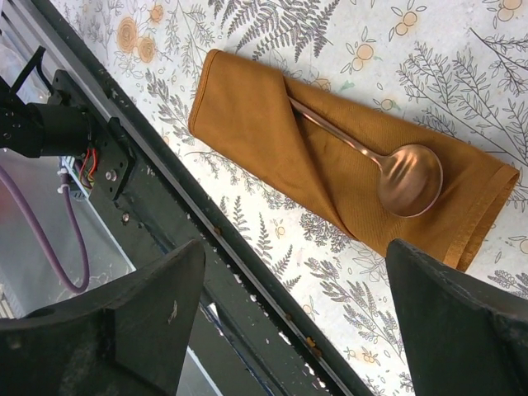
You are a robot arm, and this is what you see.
Need the farther of the napkin and the spoon from the camera.
the napkin

From this photo, how wide is the napkin?
roughly 88 millimeters

